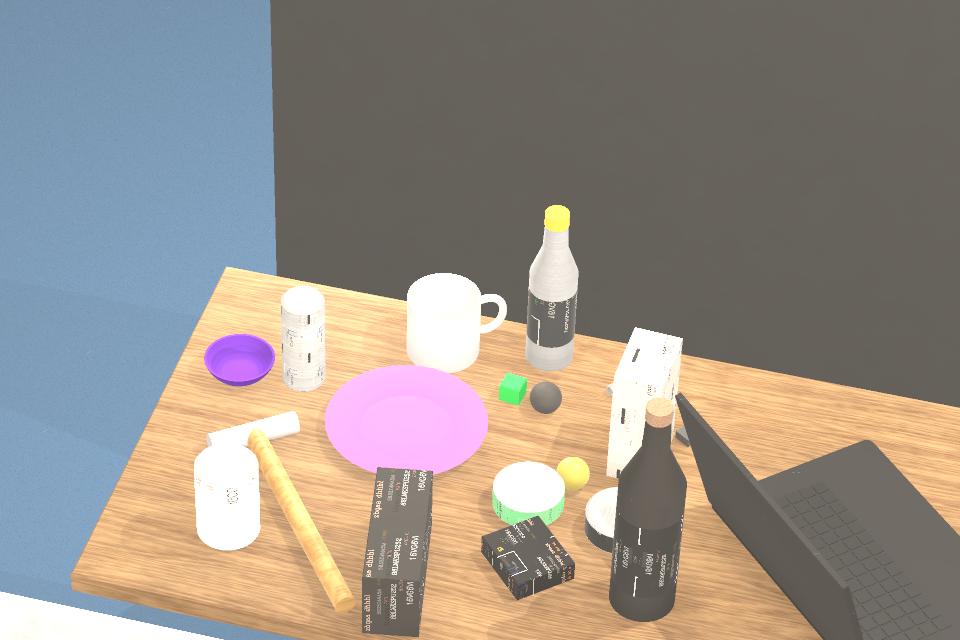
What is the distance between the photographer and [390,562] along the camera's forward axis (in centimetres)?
327.4

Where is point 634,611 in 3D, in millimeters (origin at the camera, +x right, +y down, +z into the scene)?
(176, 331, 3333)

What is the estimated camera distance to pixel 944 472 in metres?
3.540

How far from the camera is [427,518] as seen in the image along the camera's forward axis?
332.8cm

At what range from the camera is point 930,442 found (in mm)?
3579

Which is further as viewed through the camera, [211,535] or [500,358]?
[500,358]

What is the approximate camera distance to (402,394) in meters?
3.610

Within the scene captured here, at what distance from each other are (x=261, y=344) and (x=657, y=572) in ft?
2.101

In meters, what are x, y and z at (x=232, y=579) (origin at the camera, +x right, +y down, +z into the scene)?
(-0.285, 0.299, 3.375)

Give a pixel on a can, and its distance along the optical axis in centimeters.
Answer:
(227,496), 334.5 centimeters

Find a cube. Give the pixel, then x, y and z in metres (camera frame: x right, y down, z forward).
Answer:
(513, 389), at (0.041, 0.085, 3.591)

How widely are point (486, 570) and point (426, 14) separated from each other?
768mm

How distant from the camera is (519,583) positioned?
3345mm

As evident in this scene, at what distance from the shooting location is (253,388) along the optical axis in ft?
11.867

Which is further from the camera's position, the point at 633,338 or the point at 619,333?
the point at 619,333

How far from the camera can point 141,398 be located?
4.621 m

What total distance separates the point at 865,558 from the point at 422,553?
1.733ft

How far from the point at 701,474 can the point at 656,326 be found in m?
0.581
